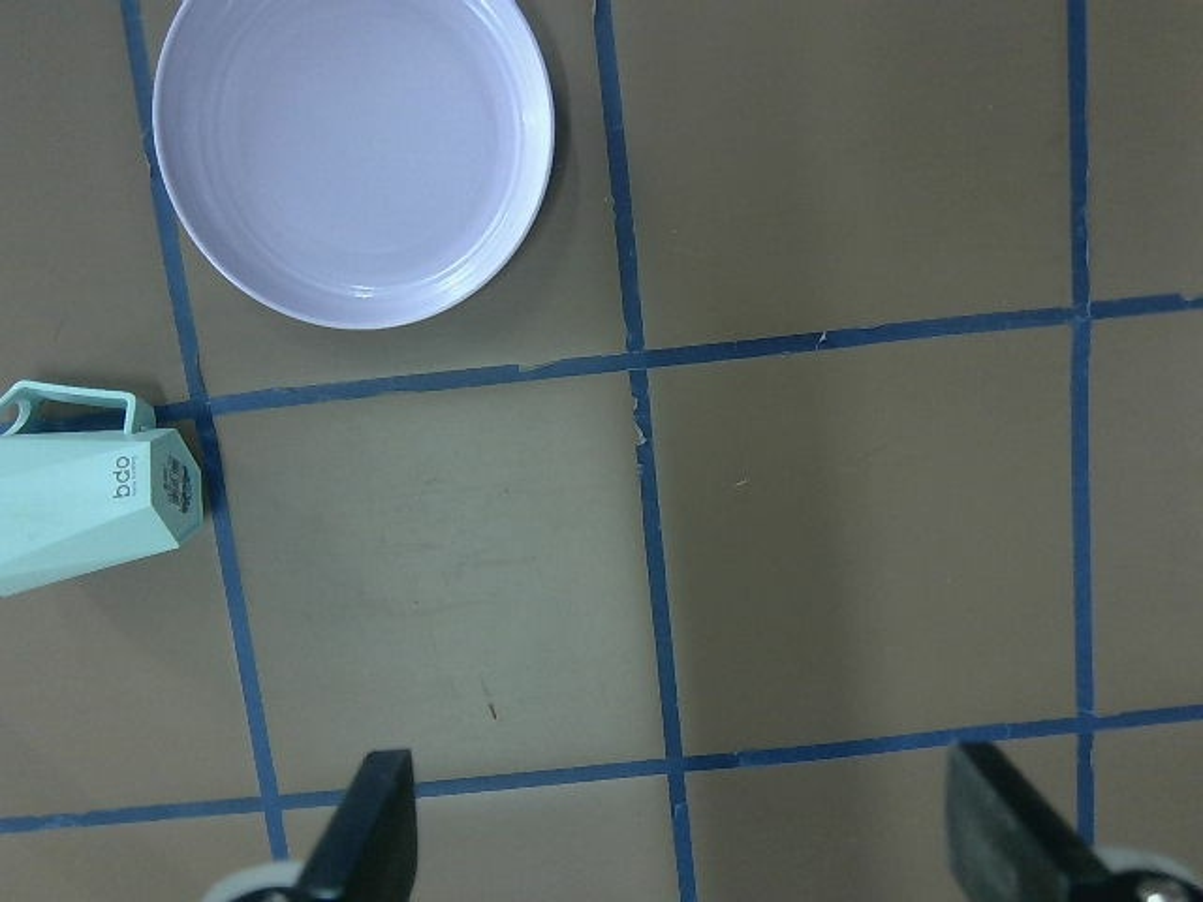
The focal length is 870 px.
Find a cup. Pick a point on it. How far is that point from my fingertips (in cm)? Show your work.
Where the fingertips would meet: pixel (674, 767), depth ≈ 16.0 cm
Cup: pixel (94, 498), depth ≈ 42.7 cm
Forward = object depth - fingertip depth = 42.7 - 16.0 = 26.7 cm
Right of the fingertips ≈ -26.3 cm
Down from the fingertips ≈ -3.6 cm
Straight-line distance = √(forward² + right² + down²) = √(26.7² + (-26.3)² + (-3.6)²) = 37.7 cm
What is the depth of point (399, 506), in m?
0.492
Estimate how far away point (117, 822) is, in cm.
52.6
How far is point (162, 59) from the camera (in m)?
0.428
